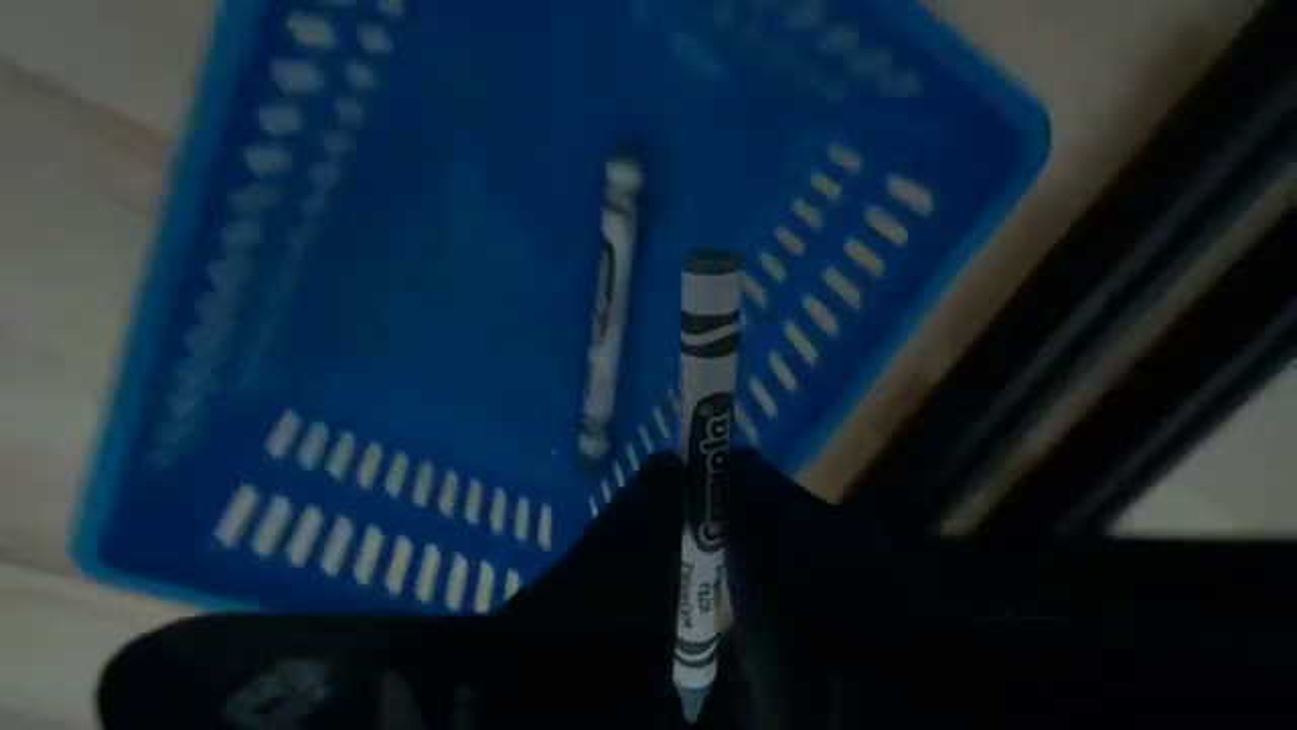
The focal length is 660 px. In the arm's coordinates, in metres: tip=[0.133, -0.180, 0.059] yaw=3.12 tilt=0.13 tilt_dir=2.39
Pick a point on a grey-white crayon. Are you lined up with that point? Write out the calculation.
Grey-white crayon: pixel (706, 406)
Spot straight below the gripper: (667, 334)
Gap right in the image ~ -0.002 m
Gap up in the image ~ 0.015 m (measured in the arm's xy plane; from this camera angle, the point appears below the landing spot)
Image right, in the arm's axes = (cos(yaw), sin(yaw)) = (cos(3.12), sin(3.12)) = (-1.000, 0.022)
Image up, in the arm's axes = (-sin(yaw), cos(yaw)) = (-0.022, -1.000)
Move = gap right * image right + gap up * image up = -0.002 * (-1.000, 0.022) + 0.015 * (-0.022, -1.000) = (0.002, -0.015) m
New position = tip + move = (0.133, -0.180) + (0.002, -0.015) = (0.135, -0.195) m
Distance to move = sqrt(0.002**2 + (-0.015)**2) = 0.015 m
Lined up (within 0.02 m)? 0.015 < 0.02, so yes
